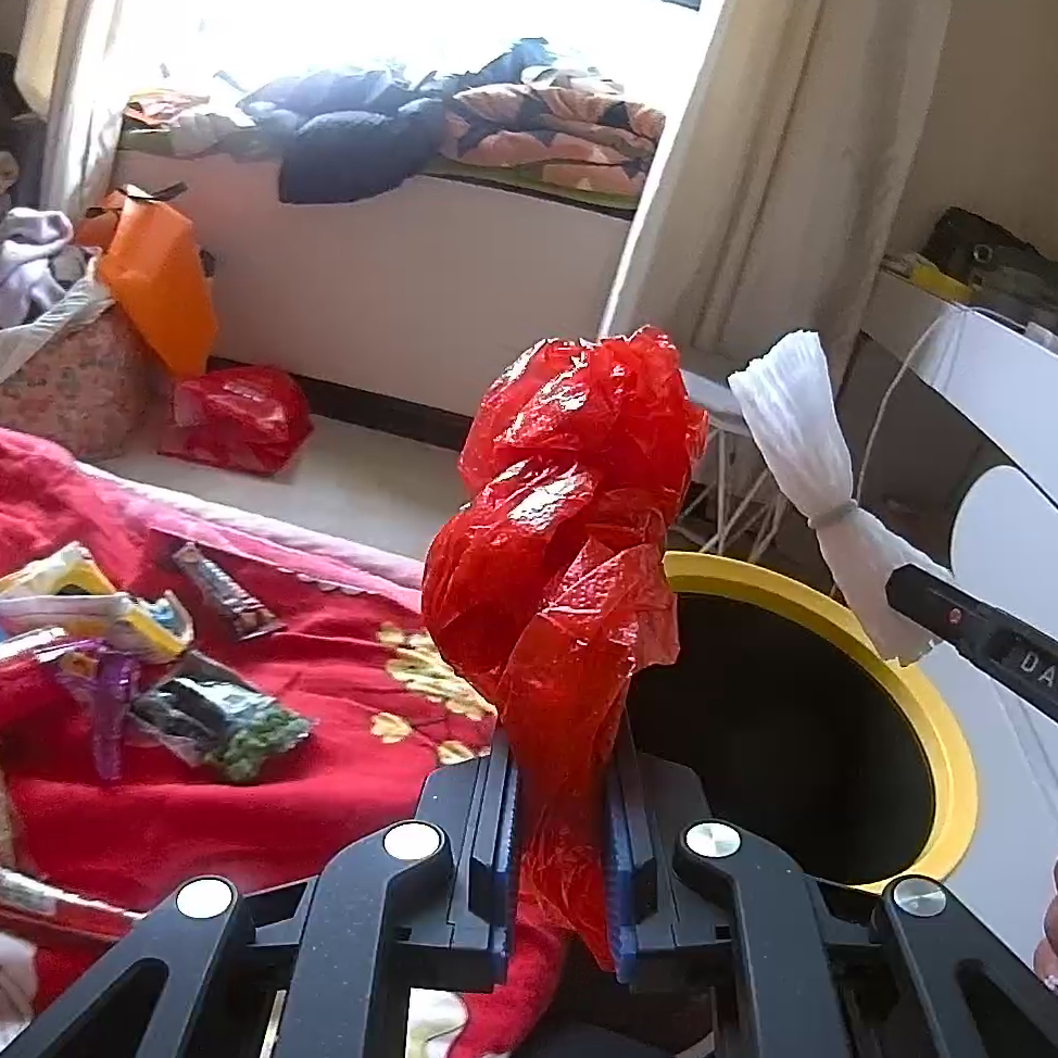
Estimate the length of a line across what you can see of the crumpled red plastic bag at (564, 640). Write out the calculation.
Physical size ≈ 4.2 cm
Edge pixels: (424, 621), (675, 655)
Size in the image = sqrt((675 - 424)^2 + (655 - 621)^2) = 253 px
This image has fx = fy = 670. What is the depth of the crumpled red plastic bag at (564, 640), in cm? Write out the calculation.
Depth = focal length * physical size / size in the image = 670 * 4.2 / 253 = 11.1 cm
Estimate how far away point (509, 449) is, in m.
0.12
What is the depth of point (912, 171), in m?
1.06
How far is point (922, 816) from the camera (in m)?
0.32
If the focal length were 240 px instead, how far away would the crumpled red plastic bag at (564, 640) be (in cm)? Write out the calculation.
Depth = focal length * physical size / size in the image = 240 * 4.2 / 253 = 4.0 cm
